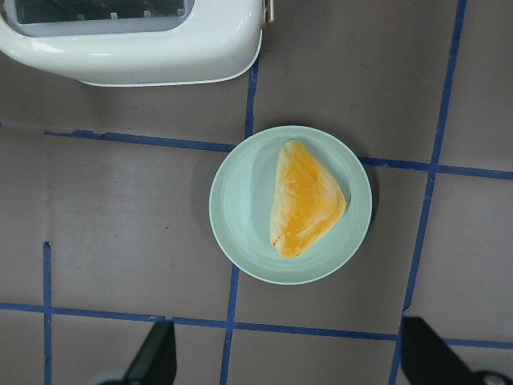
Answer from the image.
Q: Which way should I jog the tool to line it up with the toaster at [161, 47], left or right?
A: Left.
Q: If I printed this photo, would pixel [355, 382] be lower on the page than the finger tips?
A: Yep.
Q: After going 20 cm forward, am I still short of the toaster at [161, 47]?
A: Nope.
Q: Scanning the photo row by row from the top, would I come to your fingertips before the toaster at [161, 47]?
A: Nope.
